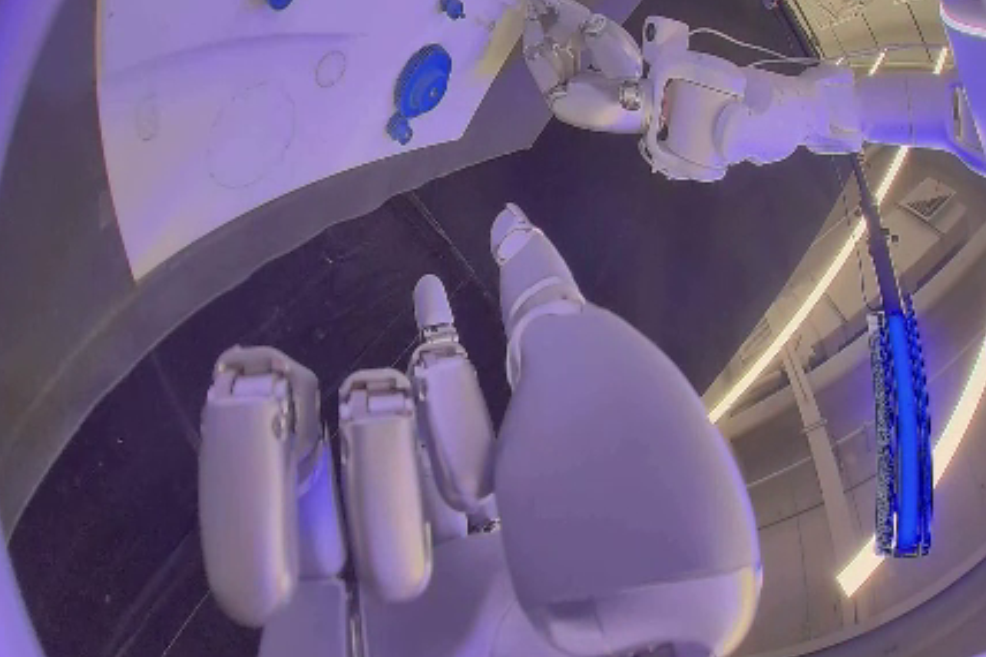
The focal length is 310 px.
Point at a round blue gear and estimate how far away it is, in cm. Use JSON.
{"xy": [420, 86], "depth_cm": 22.4}
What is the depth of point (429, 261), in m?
0.832
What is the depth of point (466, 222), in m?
0.894
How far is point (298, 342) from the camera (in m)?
0.615
